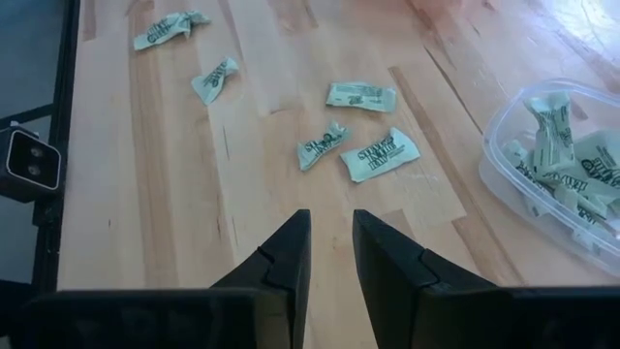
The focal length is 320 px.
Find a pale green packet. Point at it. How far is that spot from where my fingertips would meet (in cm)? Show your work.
Where the fingertips would meet: at (338, 226), depth ~ 10.9 cm
Pale green packet: at (369, 161), depth ~ 25.6 cm
Ahead = object depth - fingertip depth = 25.6 - 10.9 = 14.7 cm
Right of the fingertips ~ 3.9 cm
Down from the fingertips ~ -2.8 cm
Straight-line distance = sqrt(ahead**2 + right**2 + down**2) = sqrt(14.7**2 + 3.9**2 + (-2.8)**2) = 15.5 cm
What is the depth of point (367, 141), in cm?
27.0
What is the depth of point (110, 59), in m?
0.352
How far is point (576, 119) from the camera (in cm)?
25.7
